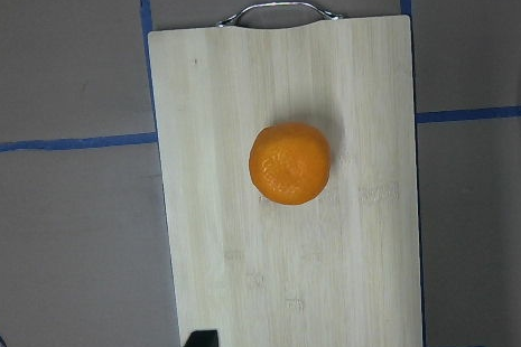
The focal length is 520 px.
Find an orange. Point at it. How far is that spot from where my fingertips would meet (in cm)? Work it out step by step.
Where the fingertips would meet: pixel (373, 343), depth: about 16.0 cm
Orange: pixel (290, 162), depth: about 42.3 cm
Forward = object depth - fingertip depth = 42.3 - 16.0 = 26.3 cm
Right of the fingertips: about -4.8 cm
Down from the fingertips: about -5.2 cm
Distance = sqrt(forward^2 + right^2 + down^2) = sqrt(26.3^2 + (-4.8)^2 + (-5.2)^2) = 27.2 cm
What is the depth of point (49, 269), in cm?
52.4
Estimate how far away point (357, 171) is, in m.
0.486
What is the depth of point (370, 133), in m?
0.480
